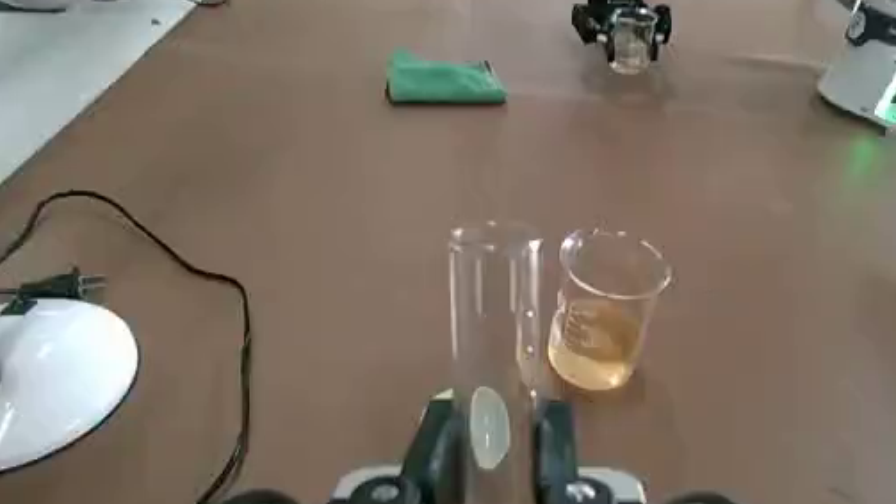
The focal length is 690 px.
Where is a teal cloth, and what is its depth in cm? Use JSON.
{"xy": [415, 79], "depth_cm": 86.7}
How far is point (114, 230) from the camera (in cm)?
58.1
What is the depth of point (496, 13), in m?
1.145
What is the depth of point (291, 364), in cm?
49.2
